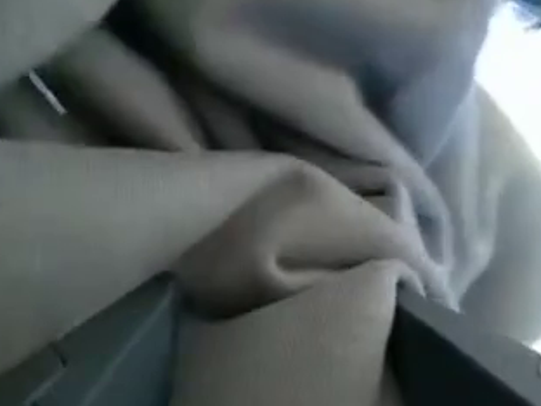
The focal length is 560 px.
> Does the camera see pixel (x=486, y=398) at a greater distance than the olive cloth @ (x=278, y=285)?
no
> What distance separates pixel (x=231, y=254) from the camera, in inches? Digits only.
3.8
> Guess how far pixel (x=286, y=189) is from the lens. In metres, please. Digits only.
0.101
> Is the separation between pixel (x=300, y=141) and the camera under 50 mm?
no
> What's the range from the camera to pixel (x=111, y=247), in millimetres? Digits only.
89
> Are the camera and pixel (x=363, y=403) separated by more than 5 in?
no
